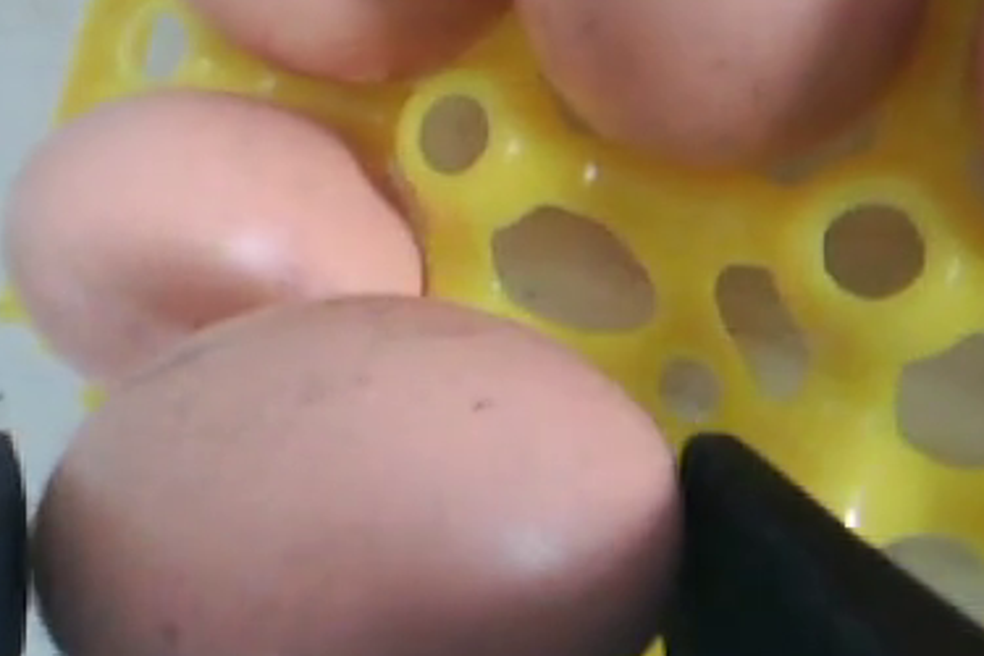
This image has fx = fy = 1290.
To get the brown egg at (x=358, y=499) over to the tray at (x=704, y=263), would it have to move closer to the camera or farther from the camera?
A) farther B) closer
A
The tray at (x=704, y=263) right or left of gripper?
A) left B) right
B
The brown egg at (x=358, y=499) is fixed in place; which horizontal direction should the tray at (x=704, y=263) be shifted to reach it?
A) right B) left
B
